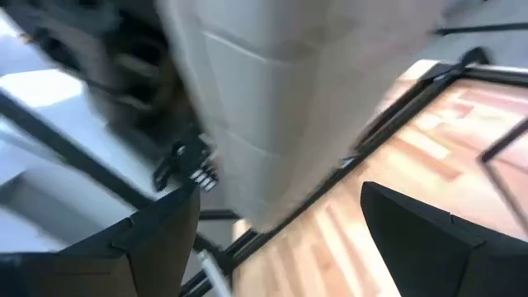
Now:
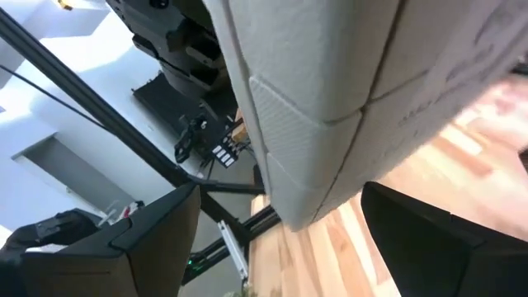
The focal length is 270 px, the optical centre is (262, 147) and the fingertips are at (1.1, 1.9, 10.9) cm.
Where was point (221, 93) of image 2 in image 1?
[165, 114]
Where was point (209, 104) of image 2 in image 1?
[150, 134]
